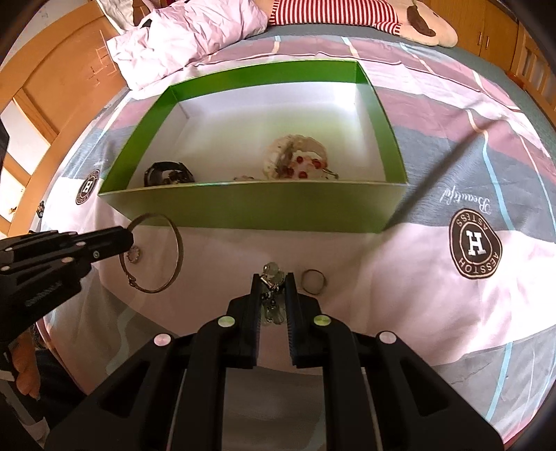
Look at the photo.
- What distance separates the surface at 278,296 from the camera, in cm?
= 11.6
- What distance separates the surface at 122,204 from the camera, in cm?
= 17.7
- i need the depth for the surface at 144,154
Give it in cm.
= 23.0
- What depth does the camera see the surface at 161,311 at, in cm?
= 17.6
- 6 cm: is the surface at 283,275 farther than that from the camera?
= Yes.
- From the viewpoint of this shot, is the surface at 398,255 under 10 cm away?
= No.
